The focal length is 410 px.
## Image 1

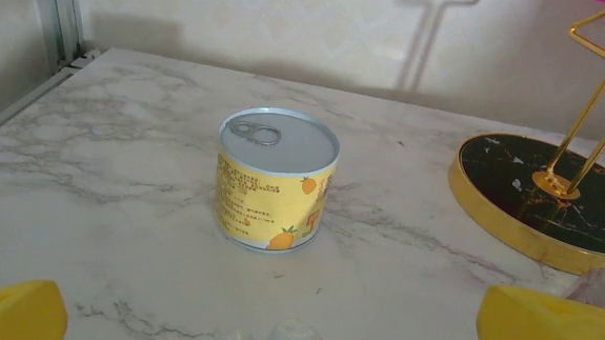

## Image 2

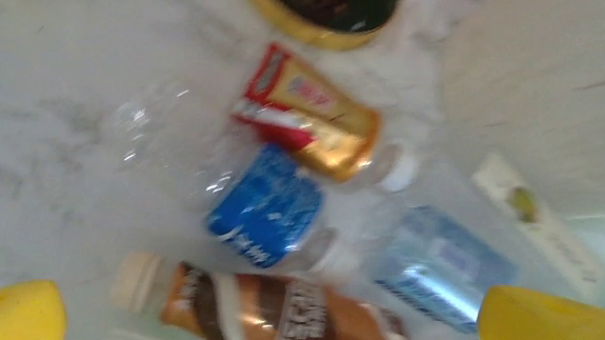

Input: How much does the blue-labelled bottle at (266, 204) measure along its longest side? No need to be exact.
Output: 175 millimetres
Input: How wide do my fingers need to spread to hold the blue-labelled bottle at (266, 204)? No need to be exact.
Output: 60 millimetres
